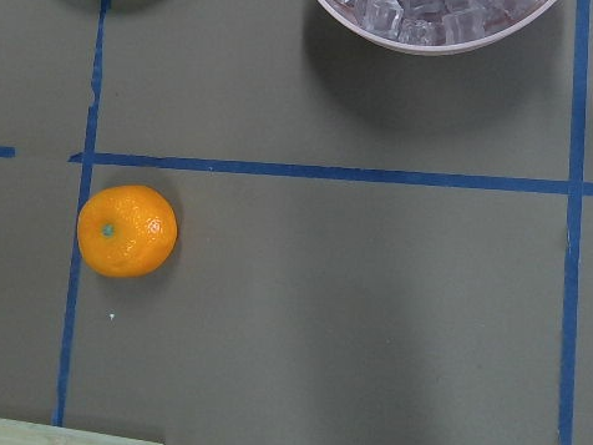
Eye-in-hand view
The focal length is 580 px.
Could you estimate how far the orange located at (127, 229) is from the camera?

Its depth is about 435 millimetres.

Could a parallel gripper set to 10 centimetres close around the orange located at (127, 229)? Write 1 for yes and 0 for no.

1

